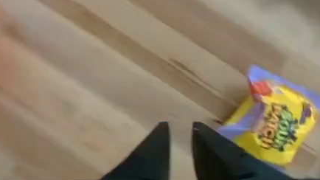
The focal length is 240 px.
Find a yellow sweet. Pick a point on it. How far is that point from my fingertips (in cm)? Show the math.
Where the fingertips would meet: at (183, 131), depth ~ 10.9 cm
Yellow sweet: at (272, 124), depth ~ 19.9 cm
Forward = object depth - fingertip depth = 19.9 - 10.9 = 9.0 cm
Right of the fingertips ~ 8.3 cm
Down from the fingertips ~ 1.0 cm
Total distance = sqrt(forward**2 + right**2 + down**2) = sqrt(9.0**2 + 8.3**2 + 1.0**2) = 12.3 cm
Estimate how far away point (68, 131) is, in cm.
22.1
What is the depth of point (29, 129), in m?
0.222
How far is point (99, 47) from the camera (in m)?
0.217
